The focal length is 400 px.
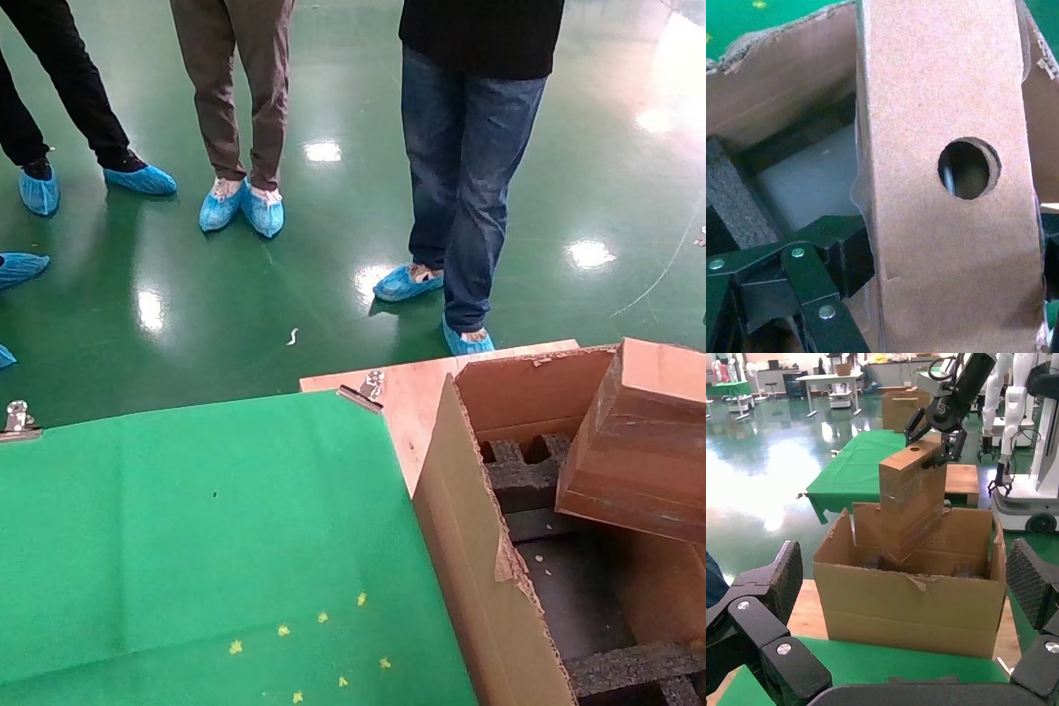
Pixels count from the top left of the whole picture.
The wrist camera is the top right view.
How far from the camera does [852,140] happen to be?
595 millimetres

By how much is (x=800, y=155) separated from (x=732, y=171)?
0.411ft

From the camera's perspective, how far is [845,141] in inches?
23.38

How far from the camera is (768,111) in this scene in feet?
1.584

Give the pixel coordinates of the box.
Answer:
(945, 82)

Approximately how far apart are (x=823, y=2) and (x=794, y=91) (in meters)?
0.154

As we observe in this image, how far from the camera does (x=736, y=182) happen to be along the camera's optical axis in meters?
0.476

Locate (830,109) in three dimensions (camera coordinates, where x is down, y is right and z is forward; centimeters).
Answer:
(-9.7, -7.3, 58.5)

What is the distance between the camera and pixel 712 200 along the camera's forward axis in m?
0.473

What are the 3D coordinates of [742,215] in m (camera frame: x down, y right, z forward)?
(0.046, -0.160, 0.475)

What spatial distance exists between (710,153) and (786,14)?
8.09 inches

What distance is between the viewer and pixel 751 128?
50.8 centimetres

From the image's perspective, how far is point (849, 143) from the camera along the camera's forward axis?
1.950 ft

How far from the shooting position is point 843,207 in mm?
590
